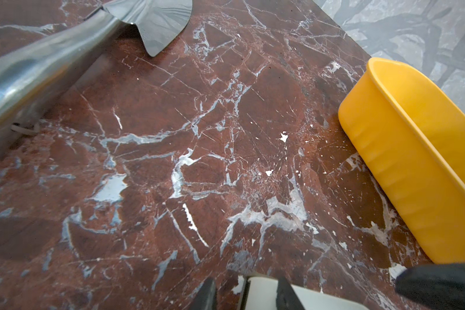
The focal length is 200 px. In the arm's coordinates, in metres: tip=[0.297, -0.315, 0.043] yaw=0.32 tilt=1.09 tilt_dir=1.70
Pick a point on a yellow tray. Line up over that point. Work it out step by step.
Yellow tray: pixel (457, 192)
Spot straight below the gripper: (242, 290)
Offset right in the picture ≈ 0.179 m
Offset up in the picture ≈ 0.068 m
Picture right, in the arm's axes = (cos(yaw), sin(yaw)) = (cos(0.32), sin(0.32)) = (0.949, 0.315)
Picture up, in the arm's axes = (-sin(yaw), cos(yaw)) = (-0.315, 0.949)
Move = offset right × picture right + offset up × picture up = 0.179 × (0.949, 0.315) + 0.068 × (-0.315, 0.949) = (0.148, 0.121) m
New position = tip + move = (0.297, -0.315) + (0.148, 0.121) = (0.445, -0.194) m
Length of the move = √(0.148² + 0.121²) = 0.191 m
Lined up already (within 0.02 m)? 0.191 ≥ 0.02, so no
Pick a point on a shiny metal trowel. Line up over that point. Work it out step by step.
Shiny metal trowel: pixel (14, 88)
Spot straight below the gripper: (242, 290)
Offset right in the picture ≈ -0.131 m
Offset up in the picture ≈ 0.085 m
Picture right, in the arm's axes = (cos(yaw), sin(yaw)) = (cos(0.32), sin(0.32)) = (0.949, 0.315)
Picture up, in the arm's axes = (-sin(yaw), cos(yaw)) = (-0.315, 0.949)
Move = offset right × picture right + offset up × picture up = -0.131 × (0.949, 0.315) + 0.085 × (-0.315, 0.949) = (-0.151, 0.039) m
New position = tip + move = (0.297, -0.315) + (-0.151, 0.039) = (0.146, -0.276) m
Length of the move = √((-0.151)² + 0.039²) = 0.156 m
Lined up already (within 0.02 m)? 0.156 ≥ 0.02, so no
